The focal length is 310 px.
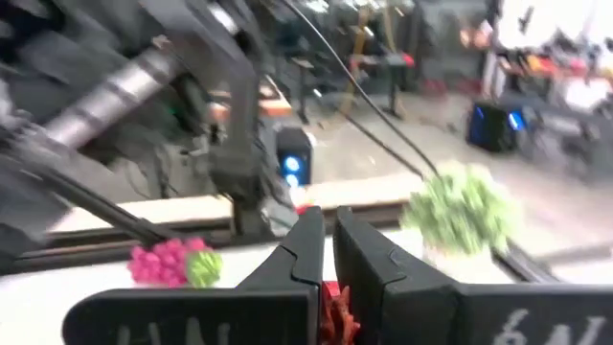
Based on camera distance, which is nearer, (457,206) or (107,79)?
(107,79)

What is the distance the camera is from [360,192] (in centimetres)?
62.8

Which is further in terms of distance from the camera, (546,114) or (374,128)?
(374,128)

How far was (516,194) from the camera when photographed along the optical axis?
228.7cm

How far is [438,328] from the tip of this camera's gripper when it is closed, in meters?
0.070

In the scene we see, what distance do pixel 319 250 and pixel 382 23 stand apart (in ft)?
13.932

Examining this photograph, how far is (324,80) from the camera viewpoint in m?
4.160

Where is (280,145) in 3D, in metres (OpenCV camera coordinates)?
(-0.152, -0.154, 1.946)

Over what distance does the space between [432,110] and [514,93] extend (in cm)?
102.4

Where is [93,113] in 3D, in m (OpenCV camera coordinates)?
(-0.114, -0.030, 0.166)

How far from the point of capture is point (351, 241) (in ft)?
0.256

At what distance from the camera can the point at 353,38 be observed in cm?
367.6

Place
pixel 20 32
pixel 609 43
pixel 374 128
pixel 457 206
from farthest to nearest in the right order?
pixel 374 128 > pixel 609 43 > pixel 457 206 > pixel 20 32

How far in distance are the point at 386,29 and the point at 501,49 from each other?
1319mm

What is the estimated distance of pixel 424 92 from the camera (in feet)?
13.856

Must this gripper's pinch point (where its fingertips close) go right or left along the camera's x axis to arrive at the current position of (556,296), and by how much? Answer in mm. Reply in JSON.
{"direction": "right", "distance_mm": 18}

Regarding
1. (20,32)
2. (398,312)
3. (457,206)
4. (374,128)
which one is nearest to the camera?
(398,312)

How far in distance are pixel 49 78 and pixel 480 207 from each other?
1.377 ft

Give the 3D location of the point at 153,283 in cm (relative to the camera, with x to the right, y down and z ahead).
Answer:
(-19.8, 14.9, 40.6)

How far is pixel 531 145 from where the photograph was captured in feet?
10.194

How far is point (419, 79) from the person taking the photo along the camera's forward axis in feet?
13.726

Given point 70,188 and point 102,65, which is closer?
point 102,65

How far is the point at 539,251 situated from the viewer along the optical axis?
1.711 m

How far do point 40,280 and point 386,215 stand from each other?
52.9cm

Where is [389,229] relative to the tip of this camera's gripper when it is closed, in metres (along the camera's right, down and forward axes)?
(0.133, 0.083, 0.419)

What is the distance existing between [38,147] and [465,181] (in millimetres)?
420

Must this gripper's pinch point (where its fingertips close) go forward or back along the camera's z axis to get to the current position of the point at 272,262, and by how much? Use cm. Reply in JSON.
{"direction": "back", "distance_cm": 4.2}
